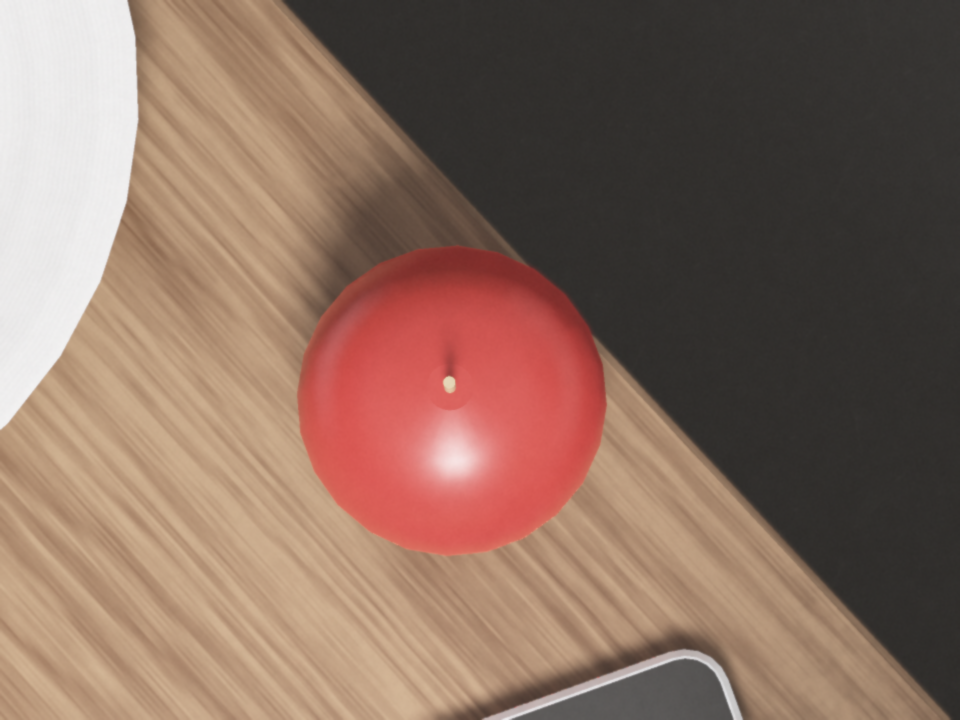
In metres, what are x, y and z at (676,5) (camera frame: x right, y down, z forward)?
(0.119, -0.214, 1.555)

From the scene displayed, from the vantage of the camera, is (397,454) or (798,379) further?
(798,379)

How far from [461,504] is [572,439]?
0.03 meters

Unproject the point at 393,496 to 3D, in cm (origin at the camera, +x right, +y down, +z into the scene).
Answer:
(-1.9, 3.0, 56.3)

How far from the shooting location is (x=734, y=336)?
60.38 inches

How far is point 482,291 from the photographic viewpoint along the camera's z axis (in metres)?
0.56

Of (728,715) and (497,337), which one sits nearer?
(497,337)

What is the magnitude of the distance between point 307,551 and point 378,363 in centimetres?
7.6

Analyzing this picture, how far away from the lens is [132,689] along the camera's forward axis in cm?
61.4

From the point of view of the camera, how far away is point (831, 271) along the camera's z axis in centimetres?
153.8

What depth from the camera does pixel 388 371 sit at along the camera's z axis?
55.8cm

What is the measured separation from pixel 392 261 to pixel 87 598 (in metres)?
0.11

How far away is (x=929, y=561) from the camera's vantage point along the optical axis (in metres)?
1.52

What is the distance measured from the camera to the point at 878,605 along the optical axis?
4.975 ft

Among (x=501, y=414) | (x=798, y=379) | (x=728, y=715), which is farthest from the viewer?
(x=798, y=379)

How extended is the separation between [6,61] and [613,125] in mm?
950

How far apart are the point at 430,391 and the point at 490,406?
0.01m

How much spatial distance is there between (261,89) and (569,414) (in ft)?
0.41

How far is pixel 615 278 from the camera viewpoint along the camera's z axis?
5.045 ft

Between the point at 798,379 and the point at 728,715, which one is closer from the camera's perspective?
the point at 728,715

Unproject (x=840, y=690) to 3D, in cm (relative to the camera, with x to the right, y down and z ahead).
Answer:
(8.6, 7.9, 61.3)

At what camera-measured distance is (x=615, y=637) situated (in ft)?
2.02

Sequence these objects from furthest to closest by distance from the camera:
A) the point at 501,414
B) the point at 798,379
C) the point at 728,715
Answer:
the point at 798,379 → the point at 728,715 → the point at 501,414
